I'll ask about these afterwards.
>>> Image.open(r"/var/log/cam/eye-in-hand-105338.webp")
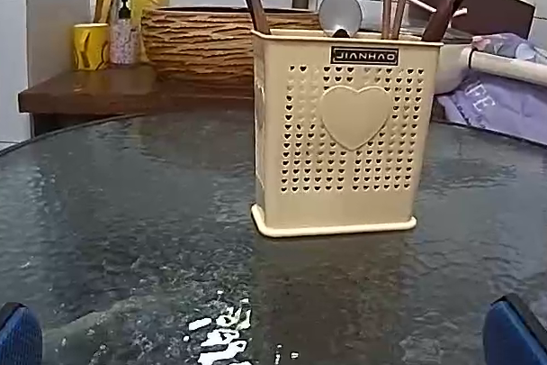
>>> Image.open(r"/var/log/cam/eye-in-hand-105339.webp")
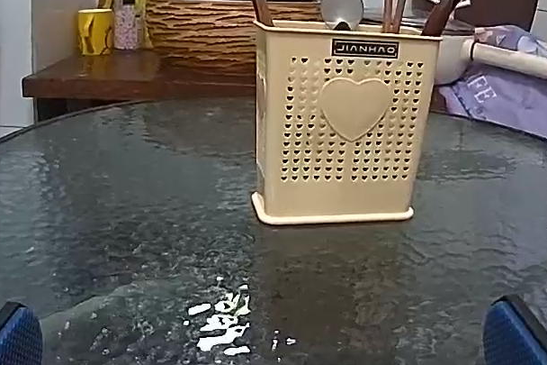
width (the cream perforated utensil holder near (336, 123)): 136 mm
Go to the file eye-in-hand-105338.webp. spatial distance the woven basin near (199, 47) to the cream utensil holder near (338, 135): 627 mm
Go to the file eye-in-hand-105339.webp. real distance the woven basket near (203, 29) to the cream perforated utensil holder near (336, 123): 624 mm
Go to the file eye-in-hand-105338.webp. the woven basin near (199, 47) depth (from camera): 990 mm
